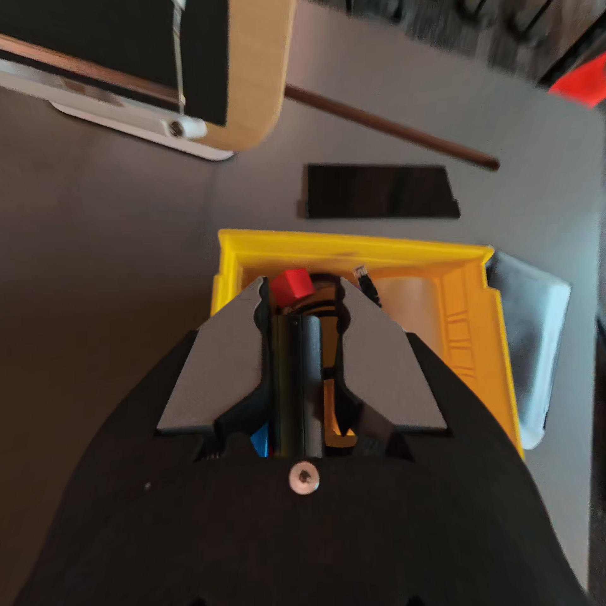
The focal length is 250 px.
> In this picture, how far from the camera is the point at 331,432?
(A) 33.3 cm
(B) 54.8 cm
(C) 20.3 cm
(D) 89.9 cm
C
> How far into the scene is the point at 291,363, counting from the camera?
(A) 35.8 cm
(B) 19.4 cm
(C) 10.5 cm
B
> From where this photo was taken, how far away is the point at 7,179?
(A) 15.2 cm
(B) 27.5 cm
B
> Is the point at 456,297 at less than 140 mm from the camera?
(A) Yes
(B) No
B
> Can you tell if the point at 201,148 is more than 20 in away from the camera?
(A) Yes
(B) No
B
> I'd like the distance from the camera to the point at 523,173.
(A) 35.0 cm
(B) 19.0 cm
A
